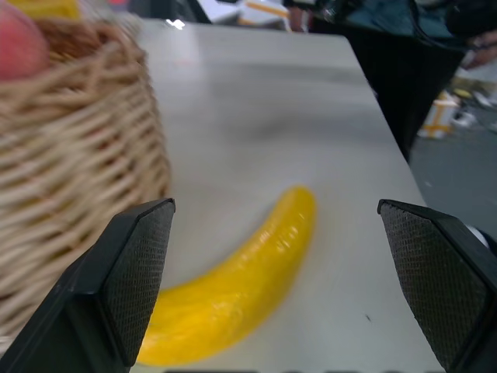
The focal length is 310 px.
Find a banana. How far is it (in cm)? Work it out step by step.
Pixel: (241, 280)
Edge pixels: (216, 266), (260, 322)
Apparent size = sqrt((260 - 216)^2 + (322 - 266)^2) = 71 px
True size: about 3.4 cm
Depth = focal length * true size / apparent size = 310 * 3.4 / 71 = 14.8 cm
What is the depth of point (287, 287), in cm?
16.2
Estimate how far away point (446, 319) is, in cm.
6.8
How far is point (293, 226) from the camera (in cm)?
17.5
